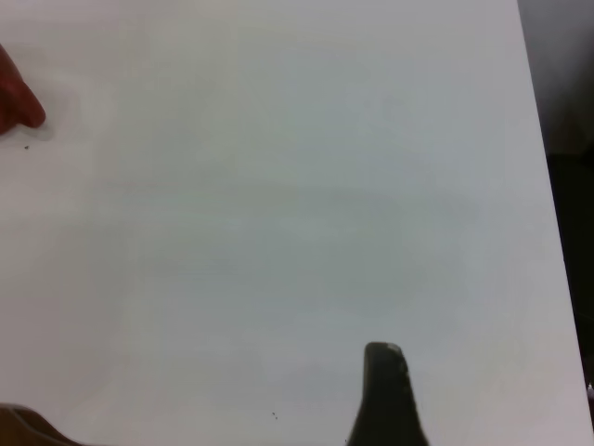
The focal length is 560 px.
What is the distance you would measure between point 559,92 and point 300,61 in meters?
0.713

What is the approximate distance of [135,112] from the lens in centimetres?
58.3

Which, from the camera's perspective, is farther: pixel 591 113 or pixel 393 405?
pixel 591 113

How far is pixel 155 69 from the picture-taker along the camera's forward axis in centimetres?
61.1

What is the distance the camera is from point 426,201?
1.773 feet

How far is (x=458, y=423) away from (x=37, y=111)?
465mm

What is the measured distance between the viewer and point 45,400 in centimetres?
44.7

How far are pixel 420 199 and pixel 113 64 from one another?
356mm

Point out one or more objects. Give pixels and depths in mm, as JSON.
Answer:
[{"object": "red cup", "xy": [15, 98], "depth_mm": 523}]

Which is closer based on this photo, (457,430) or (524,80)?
(457,430)

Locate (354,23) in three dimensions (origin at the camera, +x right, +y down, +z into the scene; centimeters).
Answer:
(7.1, -23.4, 65.0)

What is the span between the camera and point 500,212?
537 millimetres

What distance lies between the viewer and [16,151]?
55.7cm

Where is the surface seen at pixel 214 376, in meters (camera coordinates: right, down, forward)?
(-0.062, 0.121, 0.458)

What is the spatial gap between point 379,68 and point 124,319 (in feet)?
1.221

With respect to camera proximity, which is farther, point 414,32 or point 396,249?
point 414,32

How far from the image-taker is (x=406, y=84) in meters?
0.610

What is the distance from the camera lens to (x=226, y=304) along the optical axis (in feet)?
1.599
